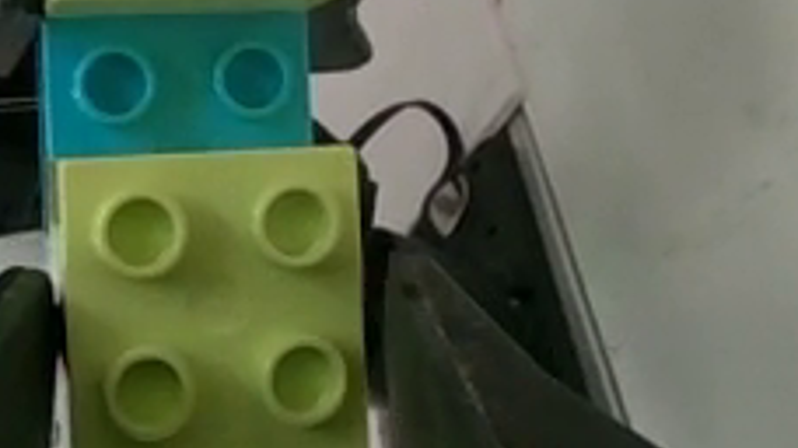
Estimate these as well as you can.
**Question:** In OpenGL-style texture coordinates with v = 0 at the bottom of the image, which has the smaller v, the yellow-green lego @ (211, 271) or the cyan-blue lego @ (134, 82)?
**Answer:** the yellow-green lego

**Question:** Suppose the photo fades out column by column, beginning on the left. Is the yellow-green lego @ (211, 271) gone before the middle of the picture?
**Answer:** yes

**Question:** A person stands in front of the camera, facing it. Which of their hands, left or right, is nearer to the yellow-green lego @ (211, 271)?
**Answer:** right

